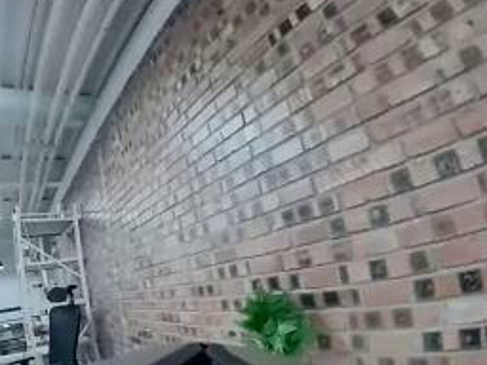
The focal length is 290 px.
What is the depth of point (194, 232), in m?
1.182
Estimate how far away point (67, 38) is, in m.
1.834
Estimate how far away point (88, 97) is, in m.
2.580
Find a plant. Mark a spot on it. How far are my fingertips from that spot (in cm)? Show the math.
Where the fingertips would meet: pixel (189, 341), depth ~ 10.7 cm
Plant: pixel (274, 324), depth ~ 71.1 cm
Ahead = object depth - fingertip depth = 71.1 - 10.7 = 60.4 cm
Right of the fingertips ~ 18.5 cm
Down from the fingertips ~ 25.6 cm
Straight-line distance = sqrt(ahead**2 + right**2 + down**2) = sqrt(60.4**2 + 18.5**2 + 25.6**2) = 68.2 cm
